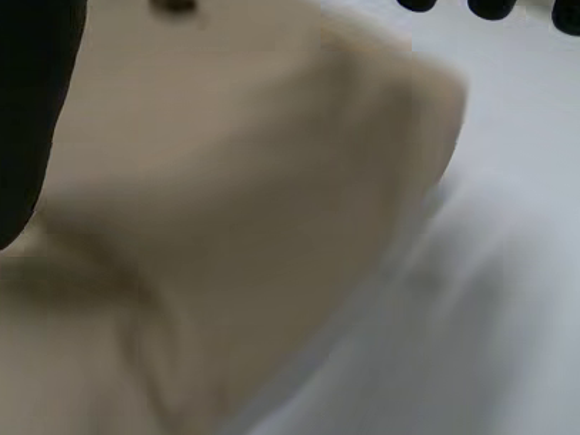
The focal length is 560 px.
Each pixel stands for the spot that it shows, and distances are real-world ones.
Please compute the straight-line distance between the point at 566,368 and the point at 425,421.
~6 cm
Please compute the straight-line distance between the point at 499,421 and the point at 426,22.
~37 cm
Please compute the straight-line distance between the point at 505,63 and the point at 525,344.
~29 cm
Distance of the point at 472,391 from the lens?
~18 cm
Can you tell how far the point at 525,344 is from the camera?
~20 cm
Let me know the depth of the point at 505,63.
~42 cm
